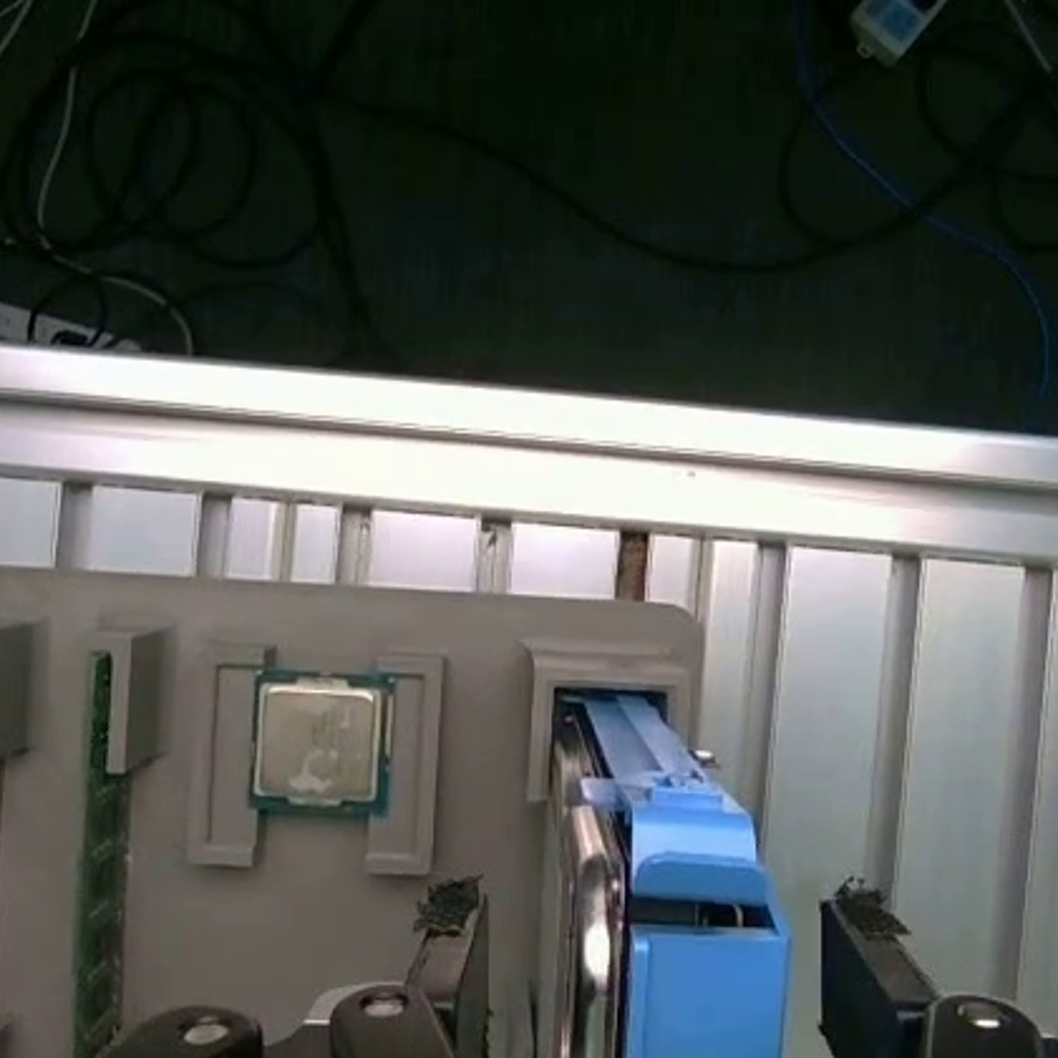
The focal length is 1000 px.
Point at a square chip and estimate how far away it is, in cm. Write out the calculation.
Pixel: (321, 739)
Endpoints: (317, 810), (325, 677)
Span in the image = √((325 - 317)² + (810 - 677)²) = 133 px
True span ≈ 3.5 cm
Depth = focal length × true span / span in the image = 1000 × 3.5 / 133 = 26.3 cm
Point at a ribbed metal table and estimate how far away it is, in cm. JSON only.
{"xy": [1008, 676], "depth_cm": 28.9}
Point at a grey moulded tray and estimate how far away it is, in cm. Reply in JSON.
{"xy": [54, 610], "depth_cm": 27.0}
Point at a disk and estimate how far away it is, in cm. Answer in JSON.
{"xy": [693, 988], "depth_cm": 12.6}
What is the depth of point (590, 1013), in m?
0.135
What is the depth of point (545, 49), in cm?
109.4
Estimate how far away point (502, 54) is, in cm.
109.3
